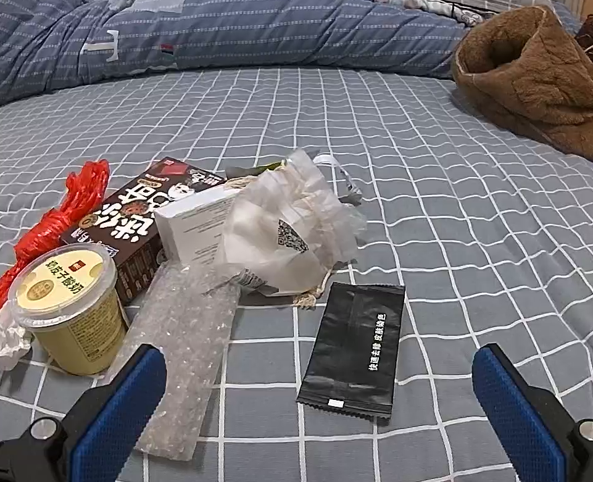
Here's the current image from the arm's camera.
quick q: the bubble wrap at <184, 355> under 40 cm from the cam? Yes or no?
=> yes
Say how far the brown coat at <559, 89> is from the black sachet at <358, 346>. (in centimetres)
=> 58.2 cm
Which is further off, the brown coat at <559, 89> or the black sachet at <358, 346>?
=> the brown coat
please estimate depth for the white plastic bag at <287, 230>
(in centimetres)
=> 27.7 cm
